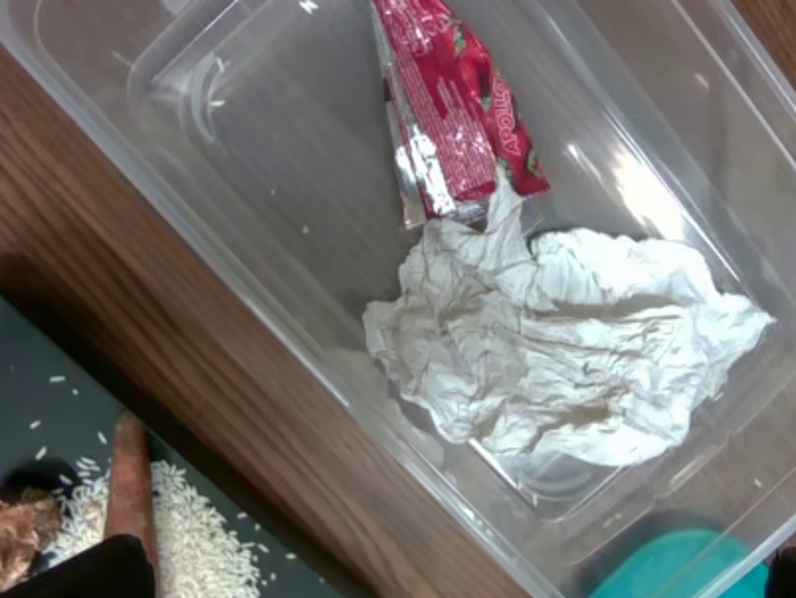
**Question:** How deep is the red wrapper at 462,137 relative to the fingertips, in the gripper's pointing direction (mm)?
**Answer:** 212

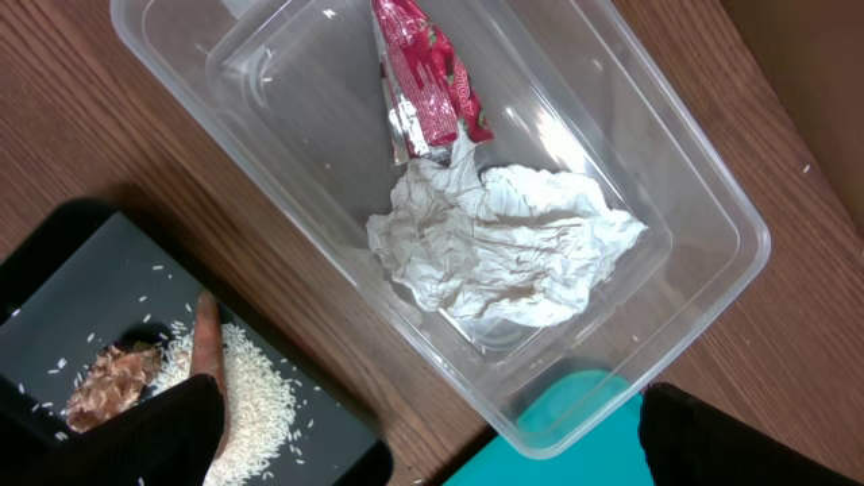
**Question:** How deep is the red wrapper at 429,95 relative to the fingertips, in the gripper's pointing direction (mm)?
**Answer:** 213

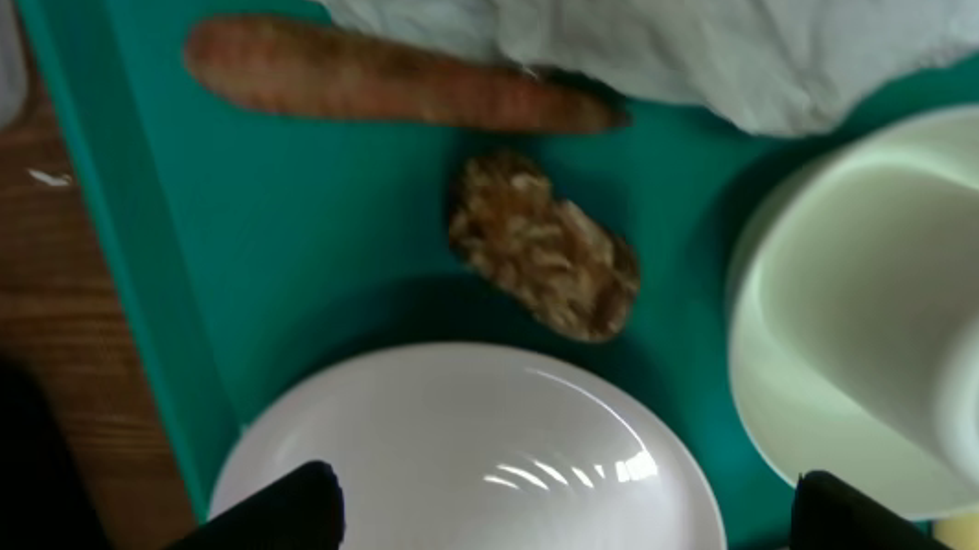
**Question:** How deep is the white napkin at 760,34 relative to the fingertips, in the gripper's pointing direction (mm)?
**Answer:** 83

